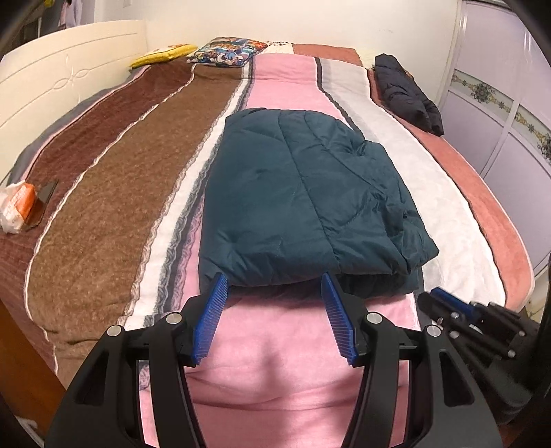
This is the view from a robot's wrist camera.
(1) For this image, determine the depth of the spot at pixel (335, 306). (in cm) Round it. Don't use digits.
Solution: Nine centimetres.
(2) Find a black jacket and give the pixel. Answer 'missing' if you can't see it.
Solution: (406, 93)
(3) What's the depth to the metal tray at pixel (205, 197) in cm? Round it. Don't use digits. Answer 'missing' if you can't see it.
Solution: missing
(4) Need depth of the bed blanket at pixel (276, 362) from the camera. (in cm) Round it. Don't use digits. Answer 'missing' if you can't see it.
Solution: Twenty centimetres.
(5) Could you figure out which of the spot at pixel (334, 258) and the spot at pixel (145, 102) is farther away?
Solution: The spot at pixel (145, 102).
